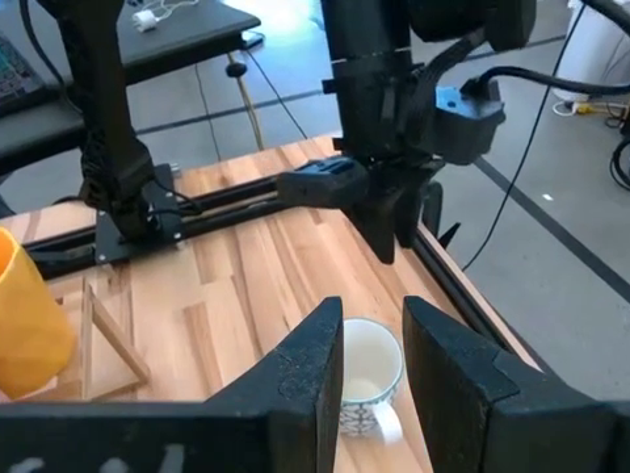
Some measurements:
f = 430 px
which nearer the surface at (x=541, y=171) or the surface at (x=234, y=100): The surface at (x=541, y=171).
depth of the surface at (x=183, y=199): 695 mm.
direct distance the surface at (x=183, y=199)–the surface at (x=135, y=34): 463 mm.
the surface at (x=626, y=135) camera distance: 2149 mm.
